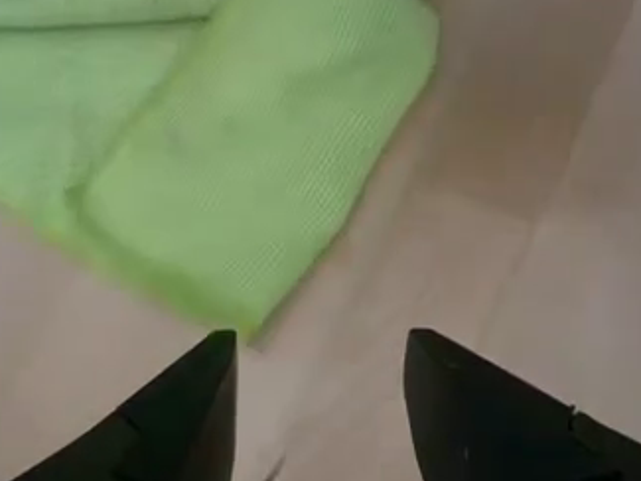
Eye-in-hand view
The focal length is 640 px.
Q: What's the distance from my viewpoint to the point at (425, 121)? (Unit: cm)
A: 24.4 centimeters
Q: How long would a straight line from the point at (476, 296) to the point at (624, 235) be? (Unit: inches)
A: 2.1 inches
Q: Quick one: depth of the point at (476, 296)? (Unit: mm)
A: 220 millimeters
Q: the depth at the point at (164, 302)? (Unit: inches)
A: 9.0 inches
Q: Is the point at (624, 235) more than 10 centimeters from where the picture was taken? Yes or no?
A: yes
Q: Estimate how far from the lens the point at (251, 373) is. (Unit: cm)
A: 21.7 centimeters
